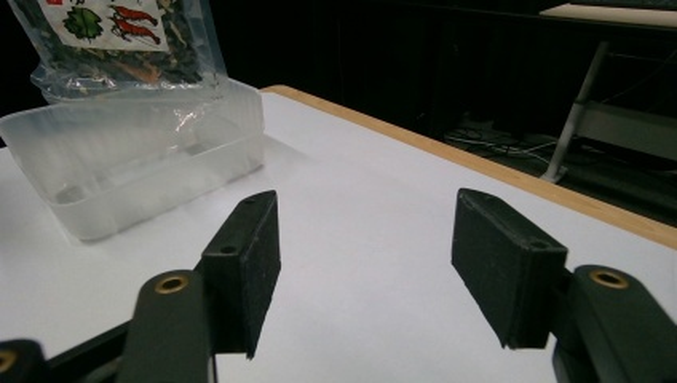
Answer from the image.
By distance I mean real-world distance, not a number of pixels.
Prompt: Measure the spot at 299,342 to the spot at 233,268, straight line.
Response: approx. 7.8 inches

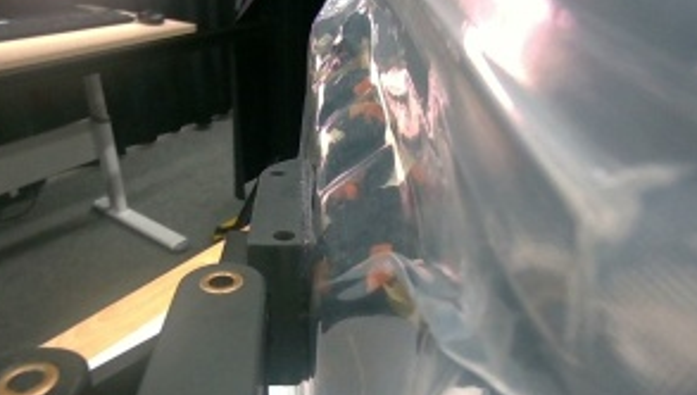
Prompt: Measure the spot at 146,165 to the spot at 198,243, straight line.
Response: approx. 29.0 inches

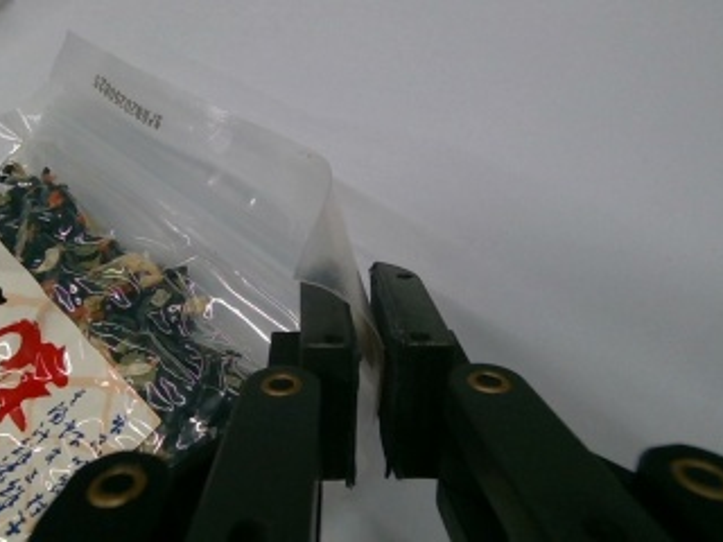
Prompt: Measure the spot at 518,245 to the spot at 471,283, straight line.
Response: approx. 0.7 inches

